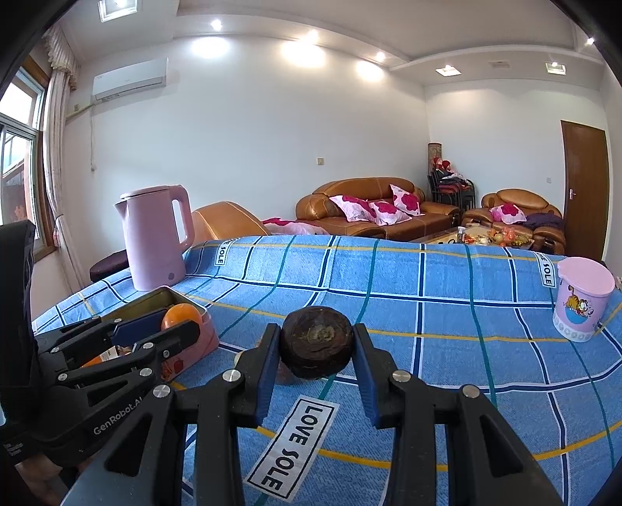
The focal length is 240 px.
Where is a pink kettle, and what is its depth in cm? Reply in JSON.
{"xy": [154, 248], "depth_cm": 41.5}
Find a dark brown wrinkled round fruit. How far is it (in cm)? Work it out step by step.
Position in the image: (316, 345)
Opposite edges: (280, 342), (353, 342)
Size in the image = 353 − 280 = 73 px
True size ≈ 3.4 cm
Depth = focal length × true size ÷ size in the image = 240 × 3.4 ÷ 73 = 11.2 cm
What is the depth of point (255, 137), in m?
2.175
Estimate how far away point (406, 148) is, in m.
3.343
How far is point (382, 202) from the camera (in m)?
2.564
